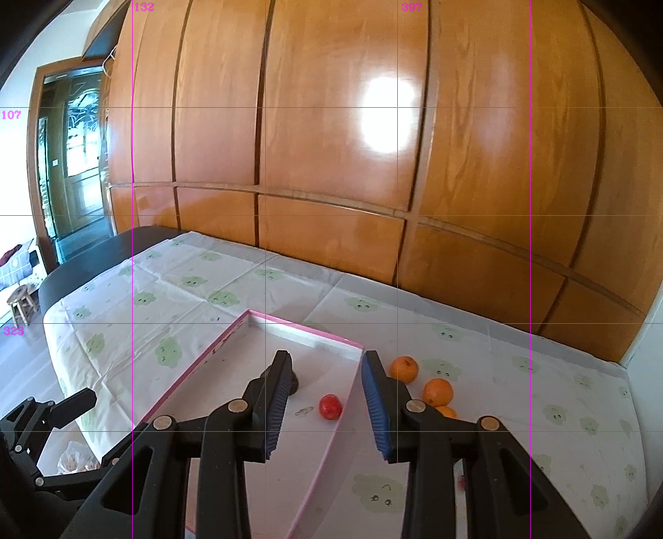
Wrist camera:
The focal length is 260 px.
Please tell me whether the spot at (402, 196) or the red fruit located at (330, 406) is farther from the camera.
The spot at (402, 196).

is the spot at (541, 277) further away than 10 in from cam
Yes.

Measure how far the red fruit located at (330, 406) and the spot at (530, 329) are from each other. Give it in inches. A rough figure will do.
Roughly 20 in.

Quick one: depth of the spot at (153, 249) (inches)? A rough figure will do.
Roughly 25 in.

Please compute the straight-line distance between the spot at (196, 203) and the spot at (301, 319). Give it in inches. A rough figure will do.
Roughly 23 in.

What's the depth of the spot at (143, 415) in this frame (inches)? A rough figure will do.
Roughly 9 in.

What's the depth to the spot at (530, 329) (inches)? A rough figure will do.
Roughly 18 in.

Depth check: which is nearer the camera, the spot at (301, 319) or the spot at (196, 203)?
The spot at (301, 319).

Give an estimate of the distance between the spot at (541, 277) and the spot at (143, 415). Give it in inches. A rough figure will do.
Roughly 29 in.

